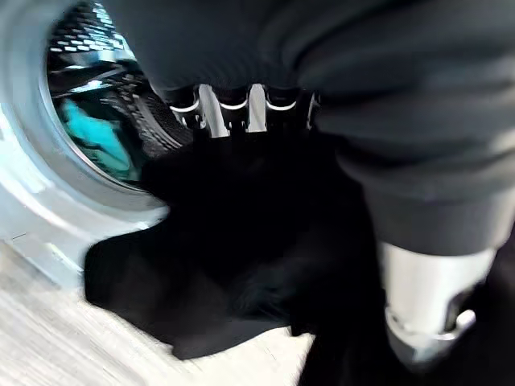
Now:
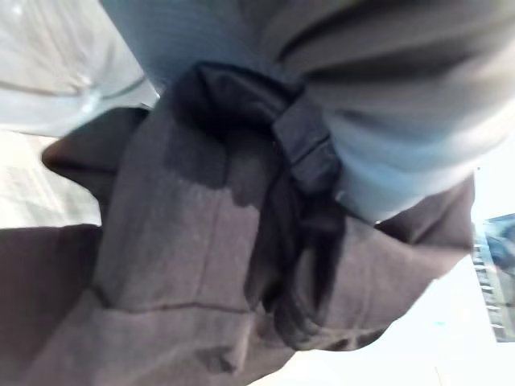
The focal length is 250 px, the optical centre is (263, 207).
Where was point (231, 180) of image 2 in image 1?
moved
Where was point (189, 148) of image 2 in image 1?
moved
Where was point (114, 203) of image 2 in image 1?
moved
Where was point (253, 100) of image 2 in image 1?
moved
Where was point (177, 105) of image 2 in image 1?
moved
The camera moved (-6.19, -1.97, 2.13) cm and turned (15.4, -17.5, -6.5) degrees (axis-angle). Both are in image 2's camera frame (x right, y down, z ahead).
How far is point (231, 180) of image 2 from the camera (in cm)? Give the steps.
In image 1: it moved, so can't triangulate
Depth by eye ≈ 7.9 cm
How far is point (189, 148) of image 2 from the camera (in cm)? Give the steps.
In image 1: it moved, so can't triangulate
Depth by eye ≈ 7.6 cm
